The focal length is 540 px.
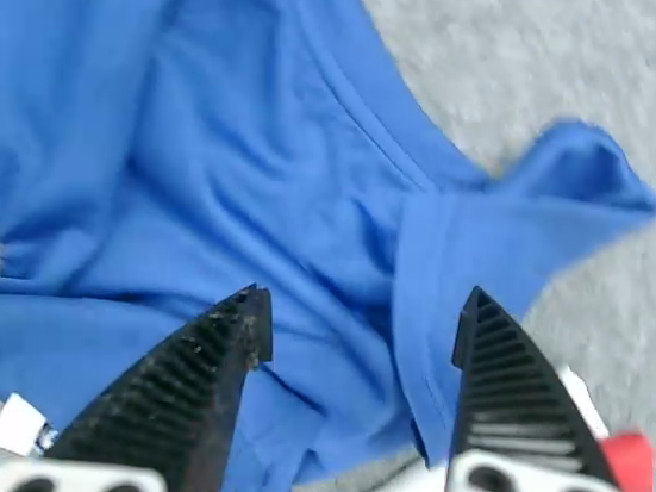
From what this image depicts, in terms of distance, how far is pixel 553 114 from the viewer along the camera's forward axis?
0.220 m

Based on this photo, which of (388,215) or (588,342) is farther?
(588,342)

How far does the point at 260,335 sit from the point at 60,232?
0.385ft

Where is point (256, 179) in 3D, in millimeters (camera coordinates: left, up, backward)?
(28, 26, -209)

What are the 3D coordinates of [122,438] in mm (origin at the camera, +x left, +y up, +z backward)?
(33, -31, -86)

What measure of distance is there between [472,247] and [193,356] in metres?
0.155

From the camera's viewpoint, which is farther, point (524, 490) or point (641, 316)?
point (641, 316)

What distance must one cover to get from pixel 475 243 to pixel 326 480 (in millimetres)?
133

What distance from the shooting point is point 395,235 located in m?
0.225

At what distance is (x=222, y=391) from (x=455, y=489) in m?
0.047

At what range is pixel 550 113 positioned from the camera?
21.9cm

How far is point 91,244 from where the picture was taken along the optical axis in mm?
208

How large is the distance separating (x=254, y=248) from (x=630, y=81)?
16.4 cm

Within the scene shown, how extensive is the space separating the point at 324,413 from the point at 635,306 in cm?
15.1

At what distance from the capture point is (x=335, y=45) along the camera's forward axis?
19.8 centimetres

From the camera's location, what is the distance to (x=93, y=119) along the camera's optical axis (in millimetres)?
193

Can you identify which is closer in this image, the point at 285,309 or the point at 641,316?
the point at 285,309

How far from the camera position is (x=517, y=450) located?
0.086m

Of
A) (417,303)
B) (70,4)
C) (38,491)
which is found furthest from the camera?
(417,303)

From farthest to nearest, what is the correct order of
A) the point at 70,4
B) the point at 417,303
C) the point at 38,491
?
the point at 417,303 > the point at 70,4 > the point at 38,491

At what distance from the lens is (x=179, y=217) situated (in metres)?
0.210

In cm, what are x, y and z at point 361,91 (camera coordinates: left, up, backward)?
(-1.3, 5.9, -20.5)

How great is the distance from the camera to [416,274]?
0.232m
